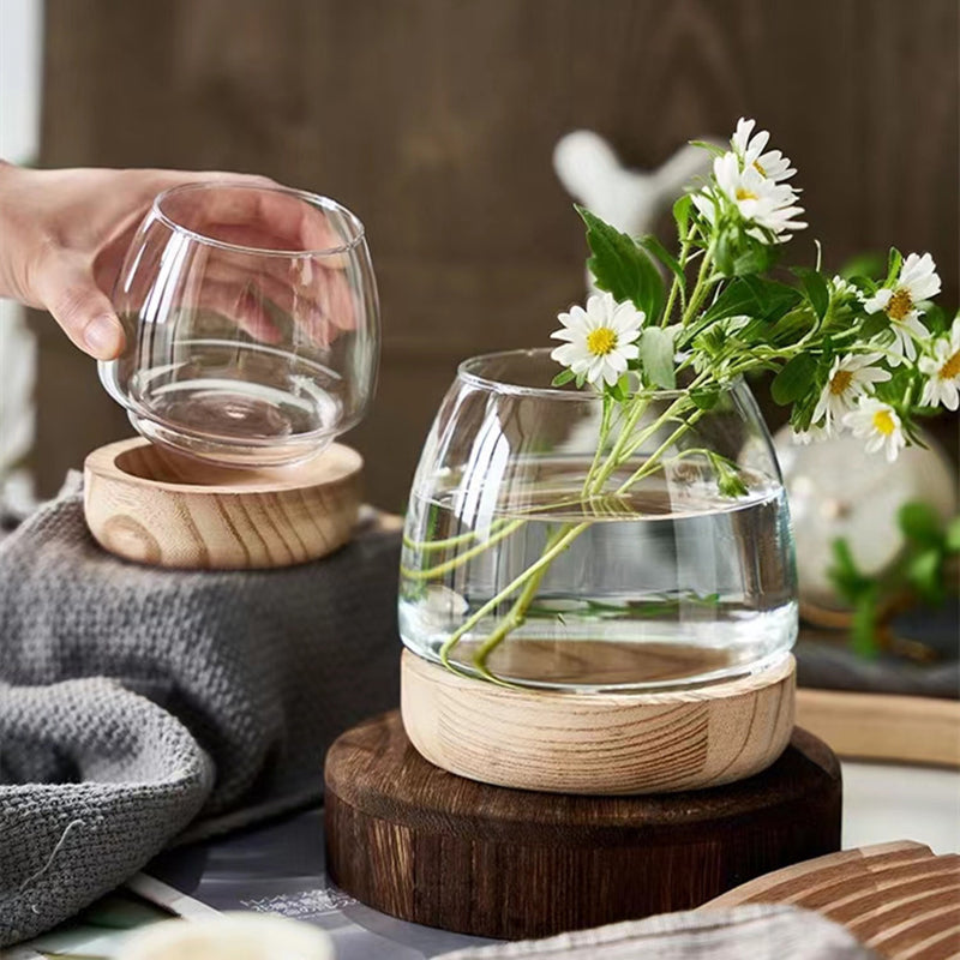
the clear glass vase at <594, 534> how wide
[millimeters] Tell me briefly.
The clear glass vase at <594, 534>: about 136 mm.
What gripper opening do I need for the empty glass cup? [millimeters] Answer in a sentence.
It's about 103 mm across.
how long the round wooden coaster at <556, 838> is? [millimeters] Tell me briefly.
Estimated 176 mm.
